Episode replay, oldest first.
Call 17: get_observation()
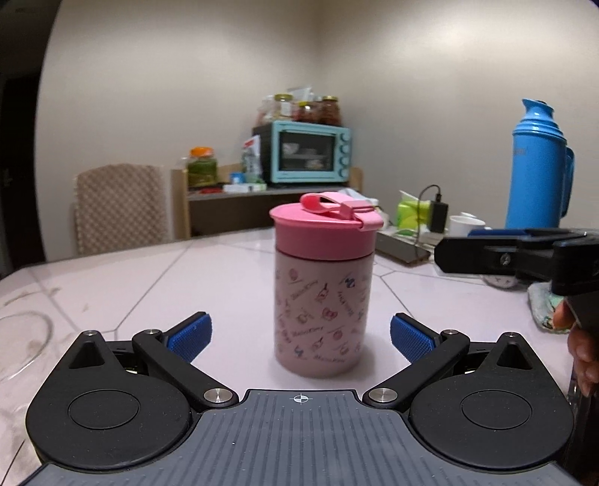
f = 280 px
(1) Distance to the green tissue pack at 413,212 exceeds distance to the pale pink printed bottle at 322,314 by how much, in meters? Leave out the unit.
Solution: 0.448
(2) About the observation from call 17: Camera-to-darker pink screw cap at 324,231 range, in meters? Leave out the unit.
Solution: 0.184
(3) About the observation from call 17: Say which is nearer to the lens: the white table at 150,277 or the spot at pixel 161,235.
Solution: white table at 150,277
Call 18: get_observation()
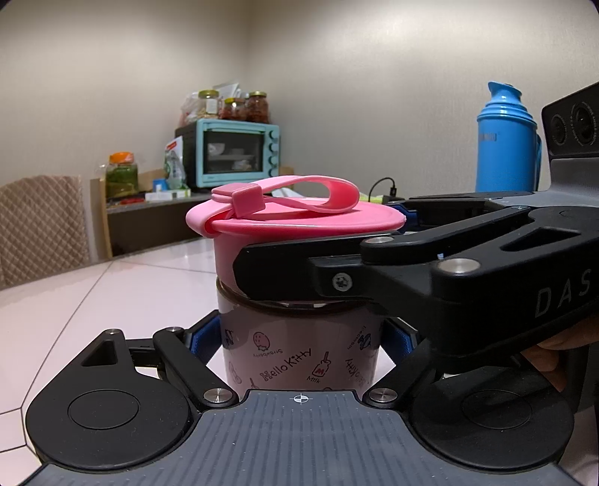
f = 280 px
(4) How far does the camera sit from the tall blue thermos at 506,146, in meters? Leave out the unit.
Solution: 0.343
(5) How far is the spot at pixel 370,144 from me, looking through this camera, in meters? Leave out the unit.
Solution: 1.005
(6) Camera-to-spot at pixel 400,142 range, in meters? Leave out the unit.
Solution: 0.925
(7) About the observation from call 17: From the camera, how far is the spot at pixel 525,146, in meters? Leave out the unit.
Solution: 0.350
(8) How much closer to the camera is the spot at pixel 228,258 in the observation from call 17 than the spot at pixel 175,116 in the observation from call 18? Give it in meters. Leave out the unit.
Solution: 0.633
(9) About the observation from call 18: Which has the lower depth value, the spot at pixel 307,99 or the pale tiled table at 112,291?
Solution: pale tiled table at 112,291
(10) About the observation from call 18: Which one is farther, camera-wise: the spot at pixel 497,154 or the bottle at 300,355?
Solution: spot at pixel 497,154
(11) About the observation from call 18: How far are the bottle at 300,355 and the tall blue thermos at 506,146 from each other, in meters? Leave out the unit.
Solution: 0.462
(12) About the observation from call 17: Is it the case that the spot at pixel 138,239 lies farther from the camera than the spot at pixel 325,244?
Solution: Yep
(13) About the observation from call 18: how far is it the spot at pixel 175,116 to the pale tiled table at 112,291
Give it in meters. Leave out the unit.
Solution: 1.118
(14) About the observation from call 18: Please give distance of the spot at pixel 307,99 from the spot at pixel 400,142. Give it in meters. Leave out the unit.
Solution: 0.484
